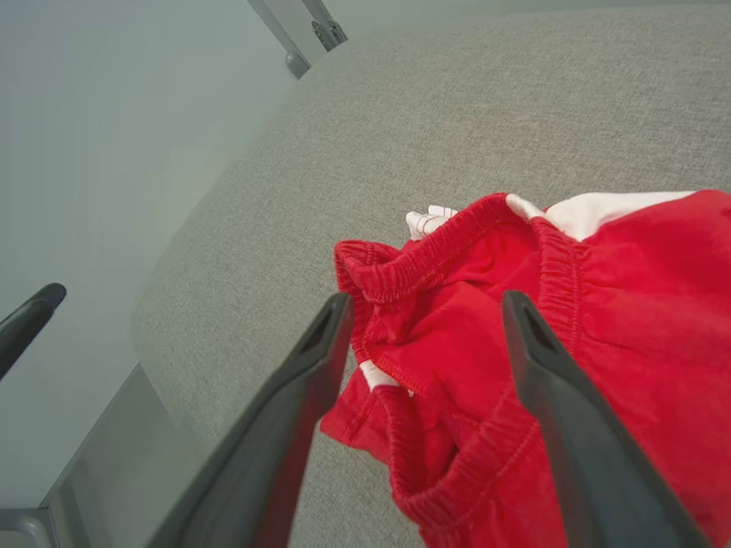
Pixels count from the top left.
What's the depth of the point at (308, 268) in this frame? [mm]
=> 257 millimeters
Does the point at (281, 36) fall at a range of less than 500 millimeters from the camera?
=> nope
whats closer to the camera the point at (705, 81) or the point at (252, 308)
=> the point at (705, 81)
